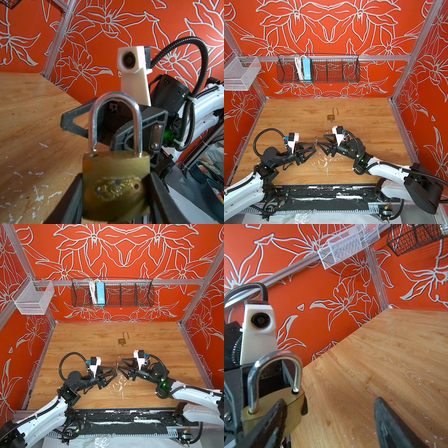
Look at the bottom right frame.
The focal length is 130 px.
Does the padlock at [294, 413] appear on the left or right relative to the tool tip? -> Left.
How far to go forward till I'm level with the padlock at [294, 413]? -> 9 millimeters.
